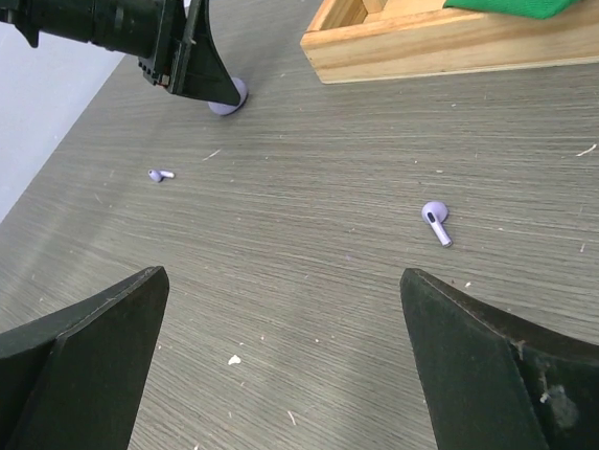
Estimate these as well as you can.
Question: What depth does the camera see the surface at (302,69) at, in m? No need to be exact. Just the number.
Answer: 0.46

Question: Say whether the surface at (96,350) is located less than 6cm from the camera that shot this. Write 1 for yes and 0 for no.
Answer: 0

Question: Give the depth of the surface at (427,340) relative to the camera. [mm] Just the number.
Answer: 124

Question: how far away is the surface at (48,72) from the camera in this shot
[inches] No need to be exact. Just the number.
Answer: 29

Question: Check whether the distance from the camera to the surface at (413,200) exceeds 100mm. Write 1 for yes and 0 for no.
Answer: 1

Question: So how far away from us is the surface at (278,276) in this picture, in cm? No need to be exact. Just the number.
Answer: 32

